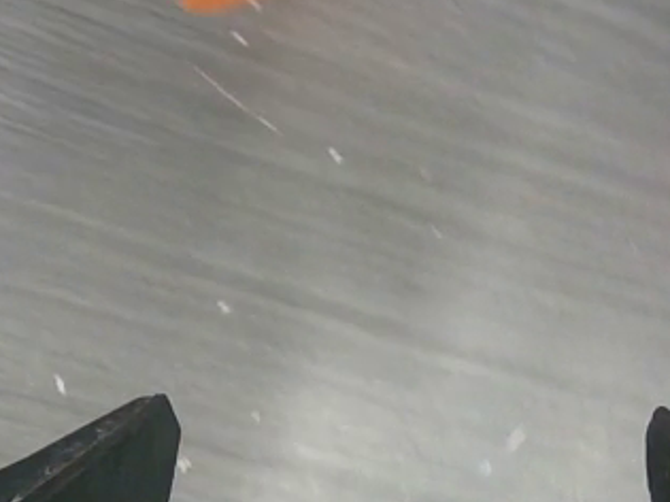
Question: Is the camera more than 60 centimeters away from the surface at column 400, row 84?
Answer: no

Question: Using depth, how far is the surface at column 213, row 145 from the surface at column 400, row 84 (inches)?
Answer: Best guess: 3.0 inches.

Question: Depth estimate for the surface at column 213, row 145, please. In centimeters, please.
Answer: It's about 32.8 centimeters away.

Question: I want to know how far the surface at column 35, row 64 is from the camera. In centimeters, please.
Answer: The camera is 32.4 centimeters from the surface at column 35, row 64.

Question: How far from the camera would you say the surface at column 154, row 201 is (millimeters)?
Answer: Close to 328 millimeters.

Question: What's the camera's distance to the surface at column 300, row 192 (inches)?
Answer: Estimated at 13.0 inches.

